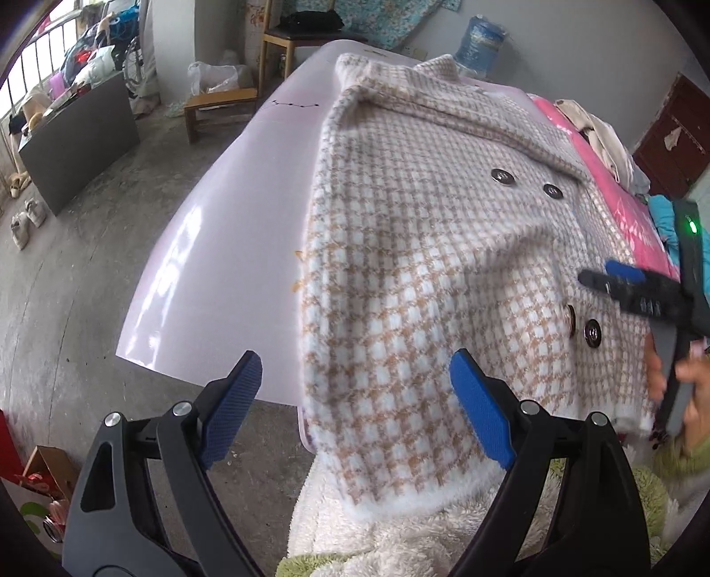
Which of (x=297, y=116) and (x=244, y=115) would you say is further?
(x=244, y=115)

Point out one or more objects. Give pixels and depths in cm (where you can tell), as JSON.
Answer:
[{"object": "wooden chair", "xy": [301, 36]}, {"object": "pale pink table", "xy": [232, 212], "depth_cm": 17.6}, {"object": "low wooden stool", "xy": [221, 97], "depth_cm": 80.7}, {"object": "large fuzzy tan-and-white houndstooth coat", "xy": [425, 230], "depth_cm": 18.5}, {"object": "water jug", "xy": [483, 41]}, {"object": "dark board", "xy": [80, 137]}]

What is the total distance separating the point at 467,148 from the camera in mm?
267

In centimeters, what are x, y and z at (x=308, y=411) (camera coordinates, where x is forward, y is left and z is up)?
(12.2, 2.4, -6.3)

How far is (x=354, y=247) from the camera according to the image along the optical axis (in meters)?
0.165

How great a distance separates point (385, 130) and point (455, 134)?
9.8cm

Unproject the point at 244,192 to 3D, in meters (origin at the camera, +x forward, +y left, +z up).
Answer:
(0.186, 0.085, 0.068)

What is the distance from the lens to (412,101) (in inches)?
10.78

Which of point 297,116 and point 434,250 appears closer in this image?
point 434,250

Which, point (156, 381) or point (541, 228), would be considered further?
point (156, 381)

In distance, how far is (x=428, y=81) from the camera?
322mm

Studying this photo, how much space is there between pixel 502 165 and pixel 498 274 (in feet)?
0.583

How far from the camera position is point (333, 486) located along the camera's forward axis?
0.109 meters

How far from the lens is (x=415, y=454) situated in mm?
117

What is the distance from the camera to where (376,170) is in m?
0.206

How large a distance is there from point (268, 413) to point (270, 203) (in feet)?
1.678

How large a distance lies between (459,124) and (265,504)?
77.8 centimetres

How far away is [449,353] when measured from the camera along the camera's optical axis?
142 mm
